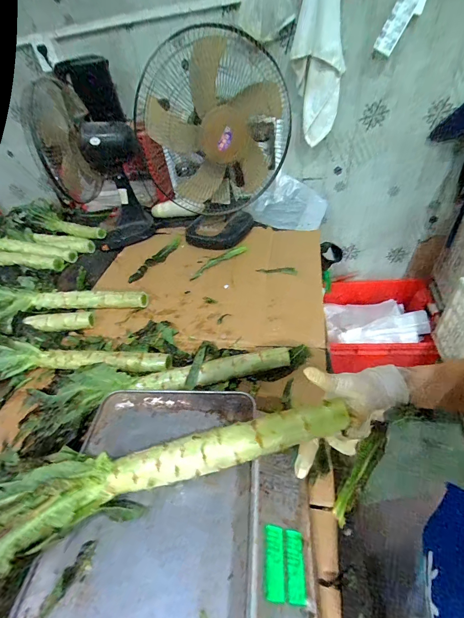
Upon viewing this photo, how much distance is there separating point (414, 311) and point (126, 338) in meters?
1.16

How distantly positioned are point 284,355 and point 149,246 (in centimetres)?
56.5

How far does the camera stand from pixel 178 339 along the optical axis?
0.69m

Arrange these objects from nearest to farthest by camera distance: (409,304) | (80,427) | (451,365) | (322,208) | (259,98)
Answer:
(451,365)
(80,427)
(259,98)
(322,208)
(409,304)

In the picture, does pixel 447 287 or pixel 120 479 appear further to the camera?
pixel 447 287

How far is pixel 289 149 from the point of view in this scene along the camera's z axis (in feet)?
3.11

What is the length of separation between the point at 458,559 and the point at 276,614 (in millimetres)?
197

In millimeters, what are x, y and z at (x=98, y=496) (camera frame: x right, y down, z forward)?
(-152, 213, 338)

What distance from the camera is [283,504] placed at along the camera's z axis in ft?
1.31

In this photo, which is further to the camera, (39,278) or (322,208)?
(322,208)

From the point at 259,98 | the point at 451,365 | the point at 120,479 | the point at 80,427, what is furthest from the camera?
the point at 259,98

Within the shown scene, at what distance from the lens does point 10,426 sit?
0.56 metres

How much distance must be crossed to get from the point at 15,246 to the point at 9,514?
798mm

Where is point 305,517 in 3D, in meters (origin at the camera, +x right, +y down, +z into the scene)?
(0.101, 0.284, 0.405)

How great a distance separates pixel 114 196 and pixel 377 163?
0.89 meters

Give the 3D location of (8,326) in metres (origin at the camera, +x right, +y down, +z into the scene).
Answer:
(-0.519, 0.040, 0.688)

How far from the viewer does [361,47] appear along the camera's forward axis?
0.59 m

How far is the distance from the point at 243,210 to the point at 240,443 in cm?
76.2

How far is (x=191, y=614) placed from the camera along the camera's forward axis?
291 millimetres

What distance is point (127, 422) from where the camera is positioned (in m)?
0.44

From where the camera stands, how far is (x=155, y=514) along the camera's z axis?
1.167 feet

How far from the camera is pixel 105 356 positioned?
2.045 ft

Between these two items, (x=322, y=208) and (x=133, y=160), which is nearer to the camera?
(x=133, y=160)
